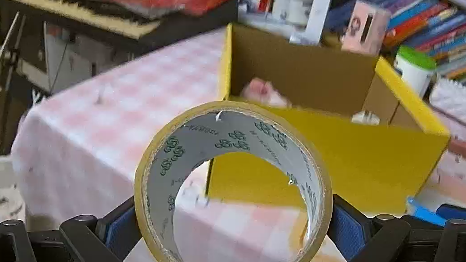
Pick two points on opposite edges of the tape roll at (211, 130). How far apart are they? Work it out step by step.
Actual span ≈ 7.9 cm
Edges: (134, 196), (332, 196)
Span in pixels = 332 - 134 = 198 px
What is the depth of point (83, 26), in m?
0.719
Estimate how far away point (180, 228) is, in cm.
33.8
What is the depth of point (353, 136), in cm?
30.2
